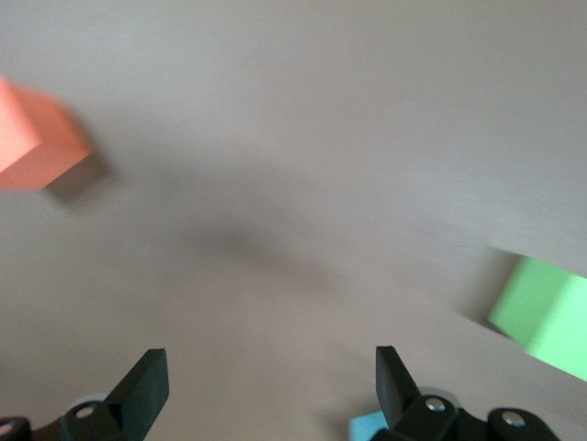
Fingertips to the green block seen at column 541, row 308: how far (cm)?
19.5 centimeters.

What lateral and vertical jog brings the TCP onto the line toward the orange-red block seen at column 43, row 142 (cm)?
18.3 centimeters left / 10.8 centimeters up.

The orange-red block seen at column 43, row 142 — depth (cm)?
27.2 centimeters.

